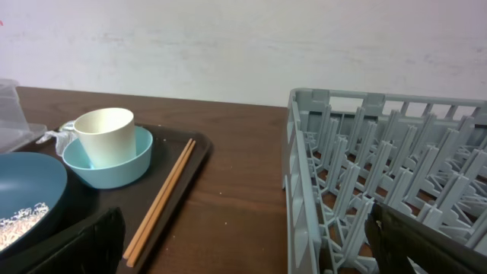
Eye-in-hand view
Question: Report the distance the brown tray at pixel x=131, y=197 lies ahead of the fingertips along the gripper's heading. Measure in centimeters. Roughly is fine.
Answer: 19cm

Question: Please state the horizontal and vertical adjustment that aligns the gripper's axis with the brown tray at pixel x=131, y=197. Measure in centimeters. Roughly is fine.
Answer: Left 15cm and down 14cm

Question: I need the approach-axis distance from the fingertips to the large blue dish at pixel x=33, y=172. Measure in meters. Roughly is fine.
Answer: 0.20m

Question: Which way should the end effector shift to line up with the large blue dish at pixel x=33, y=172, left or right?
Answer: Left

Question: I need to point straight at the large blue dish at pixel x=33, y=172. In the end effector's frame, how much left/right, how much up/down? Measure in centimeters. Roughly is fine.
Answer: Left 28cm and down 11cm

